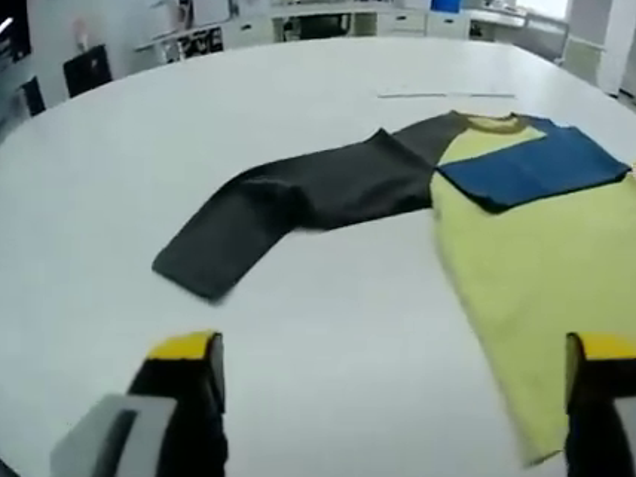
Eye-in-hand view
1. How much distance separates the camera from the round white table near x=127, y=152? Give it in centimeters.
45.0 cm.
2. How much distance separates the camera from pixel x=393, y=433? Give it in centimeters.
15.8 cm.
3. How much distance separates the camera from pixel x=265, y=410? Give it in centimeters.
17.7 cm.
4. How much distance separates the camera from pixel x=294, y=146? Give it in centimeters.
39.3 cm.
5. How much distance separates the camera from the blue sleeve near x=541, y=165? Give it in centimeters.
31.4 cm.
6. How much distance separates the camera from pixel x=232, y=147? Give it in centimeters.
40.9 cm.
